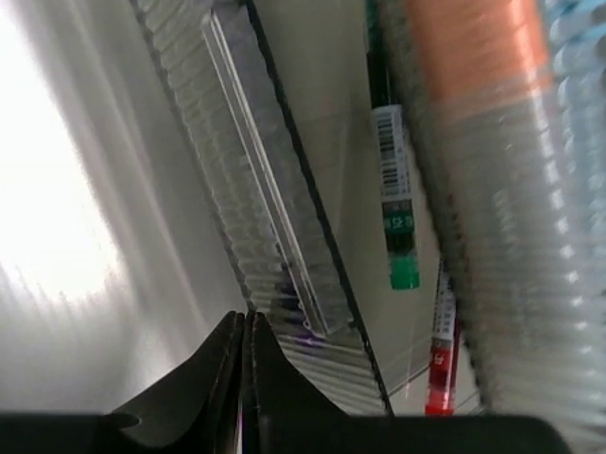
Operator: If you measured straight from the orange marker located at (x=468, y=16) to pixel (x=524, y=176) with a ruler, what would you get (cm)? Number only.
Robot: 3.1
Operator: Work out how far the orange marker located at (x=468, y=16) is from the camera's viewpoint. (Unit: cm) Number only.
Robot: 10.3
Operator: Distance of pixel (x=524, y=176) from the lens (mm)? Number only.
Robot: 104
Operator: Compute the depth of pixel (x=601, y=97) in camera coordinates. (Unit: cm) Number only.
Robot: 8.8
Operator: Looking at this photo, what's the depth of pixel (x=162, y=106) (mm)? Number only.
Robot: 202
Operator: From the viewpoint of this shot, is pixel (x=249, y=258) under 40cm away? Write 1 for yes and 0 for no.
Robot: 1
